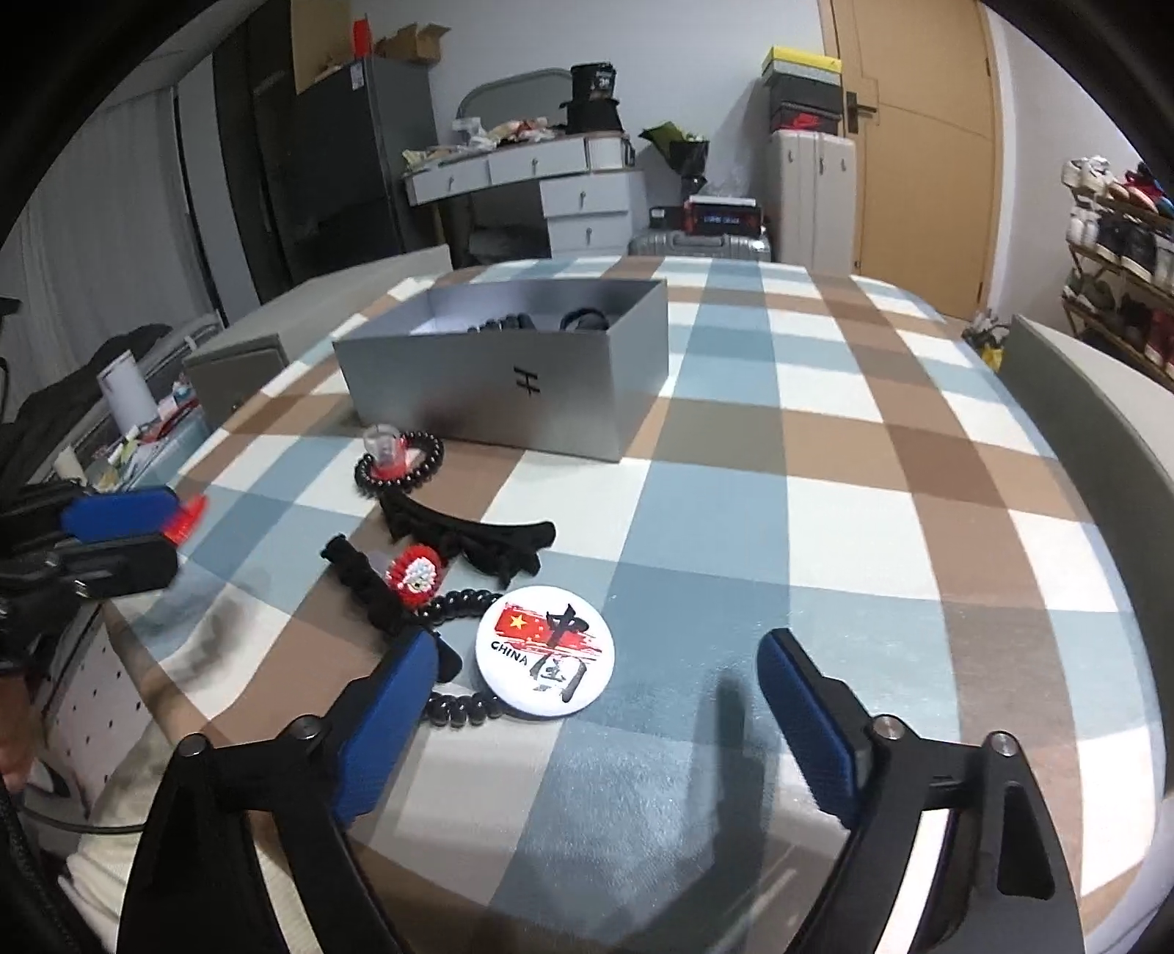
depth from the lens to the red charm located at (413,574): 15.0 centimetres
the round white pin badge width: 4.2 centimetres
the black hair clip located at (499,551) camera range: 16.7 centimetres
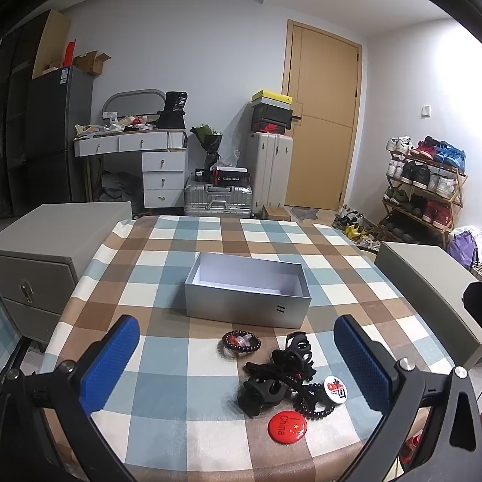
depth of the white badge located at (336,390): 22.4 centimetres
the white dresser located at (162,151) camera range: 154.4 centimetres
